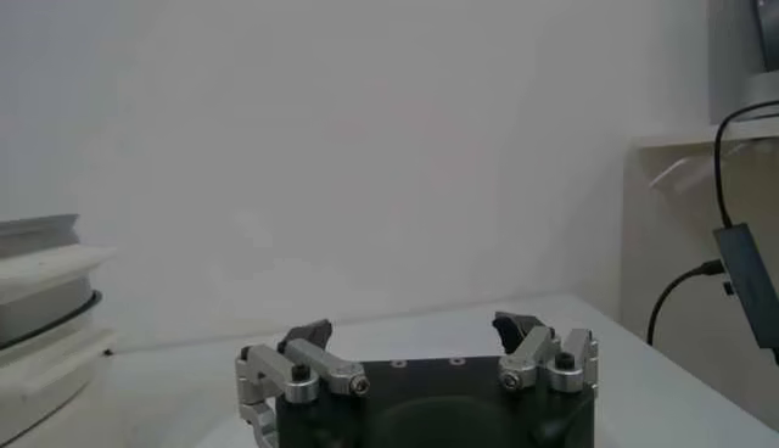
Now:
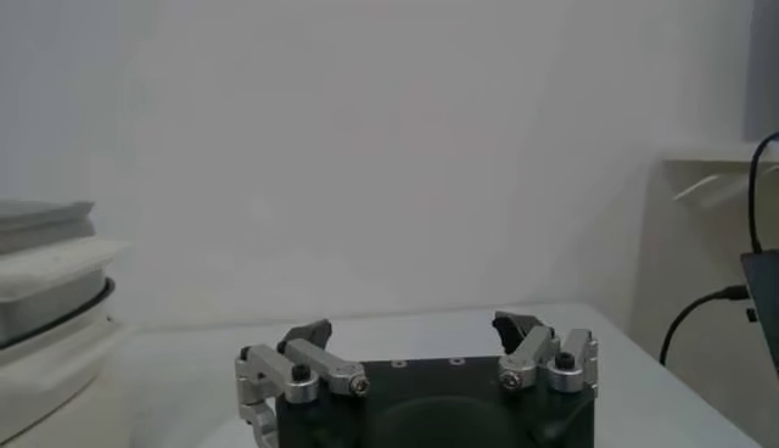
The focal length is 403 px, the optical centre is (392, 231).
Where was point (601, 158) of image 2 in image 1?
[577, 150]
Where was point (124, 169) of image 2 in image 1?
[109, 188]
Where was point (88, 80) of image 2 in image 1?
[69, 103]
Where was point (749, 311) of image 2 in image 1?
[725, 284]
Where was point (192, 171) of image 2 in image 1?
[178, 186]
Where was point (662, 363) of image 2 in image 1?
[651, 344]
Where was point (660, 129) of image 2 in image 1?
[631, 119]
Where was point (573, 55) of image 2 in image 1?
[542, 53]
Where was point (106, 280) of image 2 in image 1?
[93, 292]
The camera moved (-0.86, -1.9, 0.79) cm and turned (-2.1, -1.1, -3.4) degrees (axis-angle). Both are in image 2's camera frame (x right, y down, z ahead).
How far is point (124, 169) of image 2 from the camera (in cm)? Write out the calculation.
In image 1: (109, 188)
Lens distortion: small
Without the rotation = (109, 188) rotated by (2.1, 1.1, 3.4) degrees = (122, 157)
Shift in y = 157 − 169 = -12 px
Pixels from centre = 157 − 231 = -74 px
Depth = (focal length × move down − pixels from centre × move ahead) ÷ shift = (403 × (-1.9) − (-74) × 0.79) ÷ (-12) = (-765.7 − (-58.46)) ÷ (-12) = -707.24 ÷ (-12) = 58.9 cm
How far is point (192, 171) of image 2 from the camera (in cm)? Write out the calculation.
In image 1: (178, 186)
Lens distortion: small
Without the rotation = (178, 186) rotated by (2.1, 1.1, 3.4) degrees = (190, 159)
Shift in y = 159 − 171 = -12 px
Pixels from centre = 159 − 231 = -72 px
Depth = (focal length × move down − pixels from centre × move ahead) ÷ shift = (403 × (-1.9) − (-72) × 0.79) ÷ (-12) = (-765.7 − (-56.88)) ÷ (-12) = -708.82 ÷ (-12) = 59.1 cm
